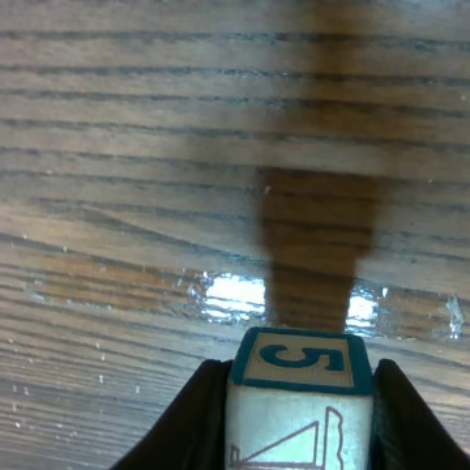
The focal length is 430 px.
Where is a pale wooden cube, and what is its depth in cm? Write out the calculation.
Location: (299, 405)
Opposite edges: (227, 398), (372, 401)
Size in pixels = sqrt((372 - 227)^2 + (401 - 398)^2) = 145 px
Physical size: about 2.6 cm
Depth = focal length * physical size / size in pixels = 430 * 2.6 / 145 = 7.7 cm
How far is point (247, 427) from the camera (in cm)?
7.8
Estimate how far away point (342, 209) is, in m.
0.109
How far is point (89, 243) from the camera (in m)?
0.120
